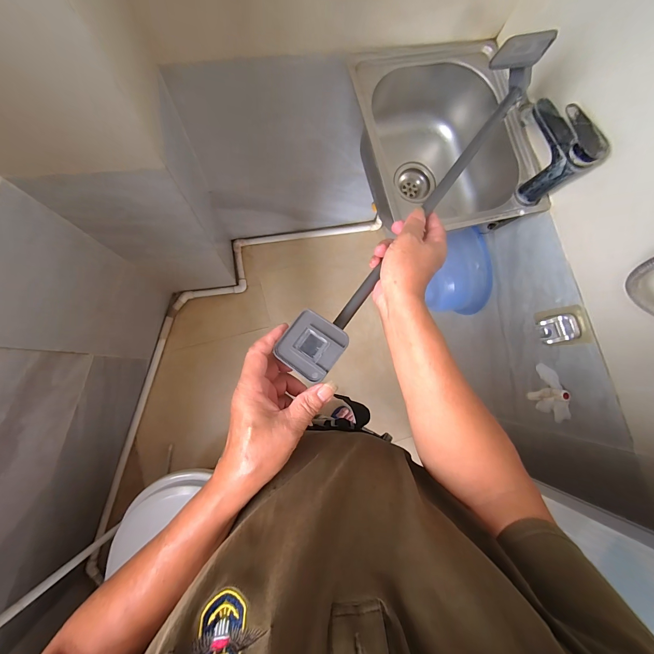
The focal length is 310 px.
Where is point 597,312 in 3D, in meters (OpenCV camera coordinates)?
(0.514, -0.028, 0.594)

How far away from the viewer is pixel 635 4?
0.439 m

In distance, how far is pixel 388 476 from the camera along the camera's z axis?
0.990 ft

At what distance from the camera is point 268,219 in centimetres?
122.3

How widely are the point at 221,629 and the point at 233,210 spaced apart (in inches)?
44.12

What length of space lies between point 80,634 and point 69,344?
719 millimetres

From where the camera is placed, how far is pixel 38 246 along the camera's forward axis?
619 millimetres

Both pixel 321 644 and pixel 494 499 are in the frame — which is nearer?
pixel 321 644

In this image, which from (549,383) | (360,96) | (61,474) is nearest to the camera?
(360,96)

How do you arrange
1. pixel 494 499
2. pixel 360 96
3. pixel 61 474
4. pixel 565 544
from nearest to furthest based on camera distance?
1. pixel 565 544
2. pixel 494 499
3. pixel 360 96
4. pixel 61 474

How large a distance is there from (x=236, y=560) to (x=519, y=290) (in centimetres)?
81.0

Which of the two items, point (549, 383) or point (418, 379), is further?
point (549, 383)

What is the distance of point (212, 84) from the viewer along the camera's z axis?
2.146ft

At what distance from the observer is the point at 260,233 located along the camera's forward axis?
4.249 feet

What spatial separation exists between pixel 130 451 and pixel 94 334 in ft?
1.963

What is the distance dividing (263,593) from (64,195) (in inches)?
27.76

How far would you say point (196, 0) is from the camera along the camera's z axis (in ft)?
1.719

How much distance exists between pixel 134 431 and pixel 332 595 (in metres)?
1.306

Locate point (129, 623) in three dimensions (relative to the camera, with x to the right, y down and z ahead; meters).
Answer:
(-0.158, 0.237, 0.250)

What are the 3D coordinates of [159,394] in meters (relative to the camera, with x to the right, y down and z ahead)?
(-0.681, 0.276, 1.275)

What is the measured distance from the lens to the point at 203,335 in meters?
1.330

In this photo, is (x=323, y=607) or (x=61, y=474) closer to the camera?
(x=323, y=607)

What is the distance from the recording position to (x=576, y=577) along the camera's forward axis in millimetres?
220
